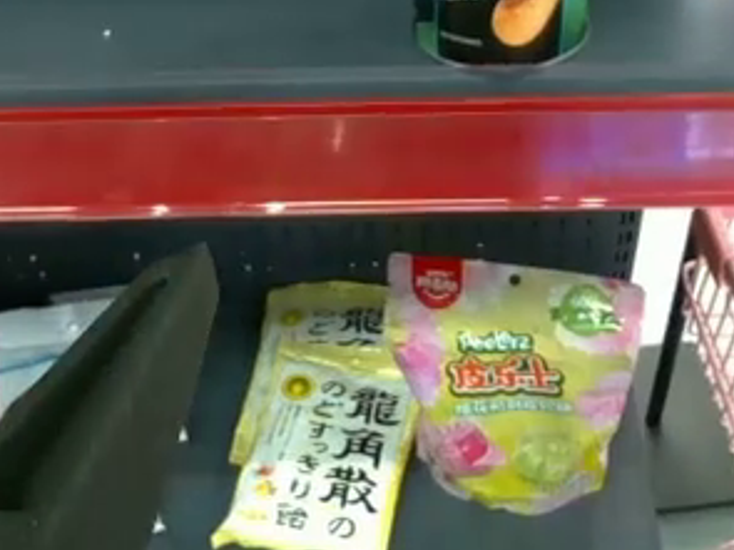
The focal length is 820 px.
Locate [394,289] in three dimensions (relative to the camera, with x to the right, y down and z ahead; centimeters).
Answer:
(2.0, 1.1, 55.2)

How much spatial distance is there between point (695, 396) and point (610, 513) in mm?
682

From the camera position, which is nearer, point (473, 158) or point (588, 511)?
point (473, 158)

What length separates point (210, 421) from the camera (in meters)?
0.70

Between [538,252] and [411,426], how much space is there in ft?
0.67

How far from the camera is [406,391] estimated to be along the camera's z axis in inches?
26.46

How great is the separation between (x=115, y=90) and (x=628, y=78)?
0.581 feet

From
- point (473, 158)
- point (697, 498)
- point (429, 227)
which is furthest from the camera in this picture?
point (697, 498)

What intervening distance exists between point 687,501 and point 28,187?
1.02 metres

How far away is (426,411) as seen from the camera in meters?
0.58

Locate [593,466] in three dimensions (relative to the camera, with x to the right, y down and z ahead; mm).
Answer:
(168, 143, 587)

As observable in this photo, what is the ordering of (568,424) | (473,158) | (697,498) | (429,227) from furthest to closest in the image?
(697,498) → (429,227) → (568,424) → (473,158)

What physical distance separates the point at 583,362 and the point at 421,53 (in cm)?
28.6

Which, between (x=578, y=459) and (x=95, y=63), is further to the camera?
(x=578, y=459)

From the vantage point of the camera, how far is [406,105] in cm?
28.6

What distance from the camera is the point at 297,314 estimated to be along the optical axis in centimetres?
74.6

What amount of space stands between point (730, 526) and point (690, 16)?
981 mm

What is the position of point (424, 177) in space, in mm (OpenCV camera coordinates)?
(21, -34, 296)

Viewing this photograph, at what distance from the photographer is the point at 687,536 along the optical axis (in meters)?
1.07

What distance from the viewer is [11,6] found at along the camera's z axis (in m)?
0.35

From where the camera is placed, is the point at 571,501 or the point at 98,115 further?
the point at 571,501

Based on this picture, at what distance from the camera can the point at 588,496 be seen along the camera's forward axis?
610 mm

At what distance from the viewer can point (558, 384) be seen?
529mm
